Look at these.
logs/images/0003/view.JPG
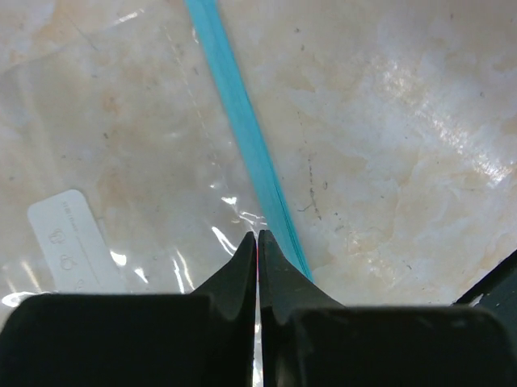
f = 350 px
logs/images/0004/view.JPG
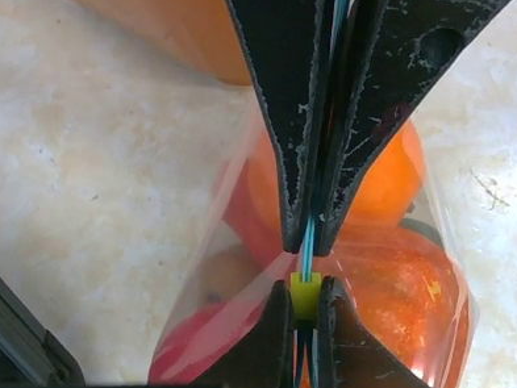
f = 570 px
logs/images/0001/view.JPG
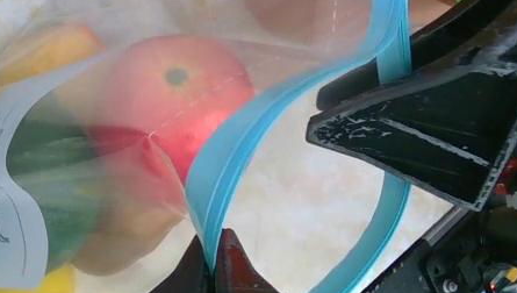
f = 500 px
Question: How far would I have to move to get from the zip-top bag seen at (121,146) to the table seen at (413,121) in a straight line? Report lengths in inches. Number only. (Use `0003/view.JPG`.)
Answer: 6.0

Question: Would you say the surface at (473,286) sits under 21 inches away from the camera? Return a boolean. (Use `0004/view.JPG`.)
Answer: true

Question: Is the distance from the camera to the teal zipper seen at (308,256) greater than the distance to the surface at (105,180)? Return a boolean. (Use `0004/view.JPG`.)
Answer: false

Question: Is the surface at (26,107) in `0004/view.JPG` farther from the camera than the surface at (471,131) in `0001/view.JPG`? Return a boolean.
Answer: true

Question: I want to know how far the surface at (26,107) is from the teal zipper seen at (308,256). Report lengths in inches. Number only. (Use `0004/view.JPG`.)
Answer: 14.0

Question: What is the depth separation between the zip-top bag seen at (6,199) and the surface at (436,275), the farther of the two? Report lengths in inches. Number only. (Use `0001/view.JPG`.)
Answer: 11.1

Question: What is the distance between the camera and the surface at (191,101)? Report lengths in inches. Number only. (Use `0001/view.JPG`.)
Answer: 8.7

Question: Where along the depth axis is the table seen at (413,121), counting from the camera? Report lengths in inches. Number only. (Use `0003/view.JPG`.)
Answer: 6.8

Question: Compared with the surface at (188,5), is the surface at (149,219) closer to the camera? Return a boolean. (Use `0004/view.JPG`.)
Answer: false

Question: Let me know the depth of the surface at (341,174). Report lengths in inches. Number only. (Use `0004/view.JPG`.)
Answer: 5.0

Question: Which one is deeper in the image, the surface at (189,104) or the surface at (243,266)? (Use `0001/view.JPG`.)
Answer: surface at (189,104)

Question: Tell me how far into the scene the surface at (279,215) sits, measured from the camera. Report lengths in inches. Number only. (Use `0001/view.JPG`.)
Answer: 16.0

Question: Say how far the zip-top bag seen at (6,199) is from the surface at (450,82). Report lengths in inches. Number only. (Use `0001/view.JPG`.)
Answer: 7.1

